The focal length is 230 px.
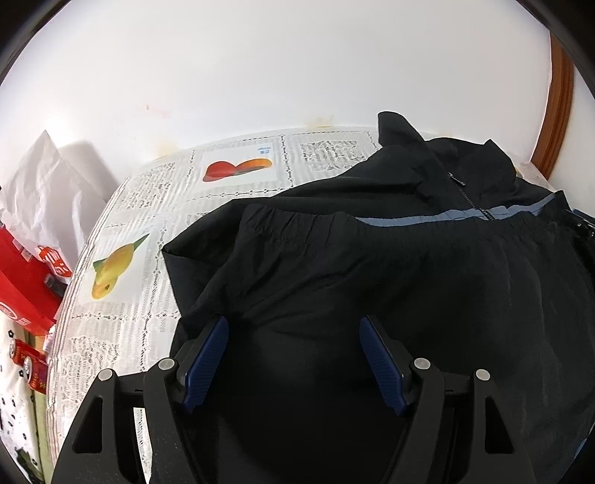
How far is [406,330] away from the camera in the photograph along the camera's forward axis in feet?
0.390

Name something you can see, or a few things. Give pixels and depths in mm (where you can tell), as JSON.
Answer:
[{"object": "white lace tablecloth", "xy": [123, 209]}, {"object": "red box", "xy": [22, 276]}, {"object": "black zip jacket", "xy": [391, 261], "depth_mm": 138}]

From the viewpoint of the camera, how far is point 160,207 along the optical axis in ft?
0.714

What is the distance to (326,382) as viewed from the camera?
0.105m

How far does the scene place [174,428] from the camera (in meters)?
0.043

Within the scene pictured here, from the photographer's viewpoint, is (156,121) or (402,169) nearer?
(402,169)

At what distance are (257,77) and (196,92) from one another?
0.090 meters

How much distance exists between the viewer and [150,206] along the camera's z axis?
22.1 cm

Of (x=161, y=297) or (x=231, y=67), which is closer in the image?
(x=161, y=297)

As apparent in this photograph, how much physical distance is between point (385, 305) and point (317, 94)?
298 mm

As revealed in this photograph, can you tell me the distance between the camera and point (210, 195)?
221 millimetres

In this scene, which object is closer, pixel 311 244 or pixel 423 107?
pixel 311 244

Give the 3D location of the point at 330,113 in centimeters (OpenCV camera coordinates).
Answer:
(5.6, -21.4, 29.0)

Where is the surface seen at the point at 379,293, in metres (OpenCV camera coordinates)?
(0.052, 0.022, 0.130)

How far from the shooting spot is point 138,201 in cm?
23.0

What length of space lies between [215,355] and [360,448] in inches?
3.25

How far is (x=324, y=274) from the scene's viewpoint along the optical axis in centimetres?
13.5

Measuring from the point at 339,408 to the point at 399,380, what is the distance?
4.6cm
